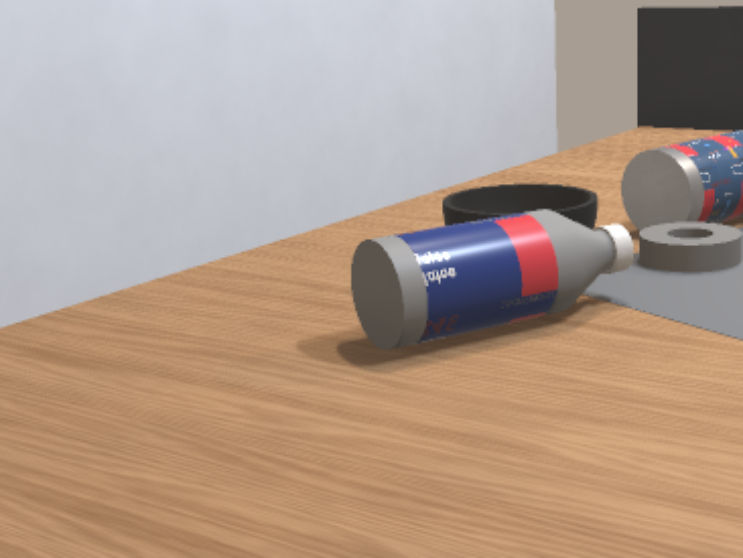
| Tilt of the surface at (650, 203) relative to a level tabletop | 90 degrees |
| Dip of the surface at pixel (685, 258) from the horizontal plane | 90 degrees |
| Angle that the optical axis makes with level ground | 15 degrees |
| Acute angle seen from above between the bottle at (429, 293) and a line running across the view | 28 degrees |
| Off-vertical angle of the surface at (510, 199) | 6 degrees |
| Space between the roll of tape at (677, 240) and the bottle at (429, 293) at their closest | 2.6 in |
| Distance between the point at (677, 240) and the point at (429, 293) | 9.5 in |
